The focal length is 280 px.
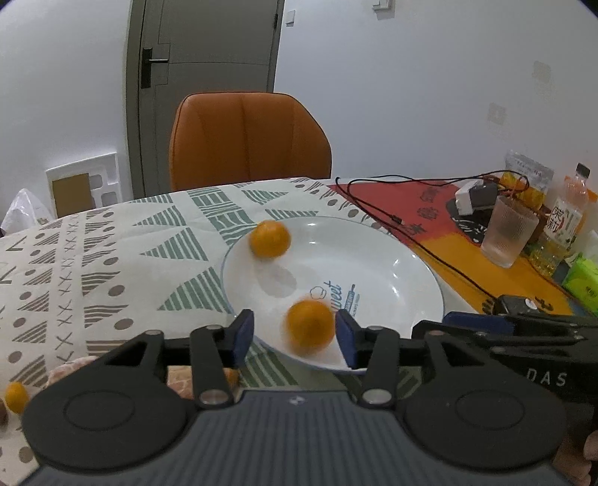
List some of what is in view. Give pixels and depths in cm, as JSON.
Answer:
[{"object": "white plate", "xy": [392, 262], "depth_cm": 29.3}]

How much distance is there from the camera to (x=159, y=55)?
1072mm

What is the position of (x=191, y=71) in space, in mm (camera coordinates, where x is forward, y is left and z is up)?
(1218, 575, 976)

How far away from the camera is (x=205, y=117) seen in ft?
1.961

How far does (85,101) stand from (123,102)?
229mm

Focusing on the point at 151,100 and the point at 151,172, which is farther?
the point at 151,172

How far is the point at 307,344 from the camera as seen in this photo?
0.629ft

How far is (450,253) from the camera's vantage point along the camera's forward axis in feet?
1.260

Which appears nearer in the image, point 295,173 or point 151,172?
point 295,173

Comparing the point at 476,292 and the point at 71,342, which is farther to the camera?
the point at 476,292

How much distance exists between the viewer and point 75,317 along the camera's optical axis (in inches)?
7.54

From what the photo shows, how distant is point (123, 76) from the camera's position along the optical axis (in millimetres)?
1031

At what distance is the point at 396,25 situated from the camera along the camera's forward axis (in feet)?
2.311

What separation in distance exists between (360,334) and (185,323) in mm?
165

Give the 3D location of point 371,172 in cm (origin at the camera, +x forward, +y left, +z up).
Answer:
(105.3, -29.8, 30.6)

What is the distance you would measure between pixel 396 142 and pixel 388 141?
0.039 m

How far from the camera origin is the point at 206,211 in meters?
0.381

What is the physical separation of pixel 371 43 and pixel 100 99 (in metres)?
1.338
